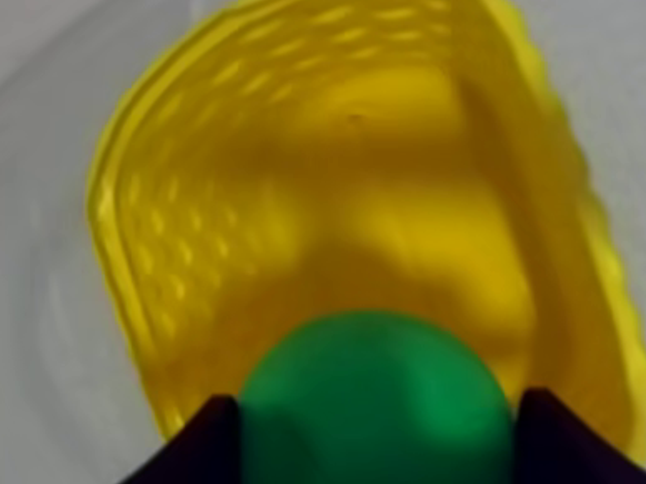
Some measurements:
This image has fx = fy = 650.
Q1. Report the point-to-point distance between pixel column 27, row 251 and pixel column 350, row 130. Use cm. Leave out the unit.
A1. 27.1

Q2. Distance of pixel column 350, row 130 from the lens? Use cm. Leave out the unit.
A2. 32.6

Q3. please estimate depth for pixel column 135, row 77
Use cm. Leave out the unit.
A3. 39.9

Q4. Quick one: depth of pixel column 102, row 308? Use cm. Leave out the unit.
A4. 41.6

Q5. What is the true 3D distance from pixel column 102, row 308 to pixel column 135, row 77? Use cm. Leave out the unit.
A5. 15.5

Q6. Range to pixel column 20, row 461? Use cm. Leave out the unit.
A6. 46.3

Q7. Determine whether pixel column 117, row 426 is located at a distance greater than 53 centimeters from the camera.
A7. no

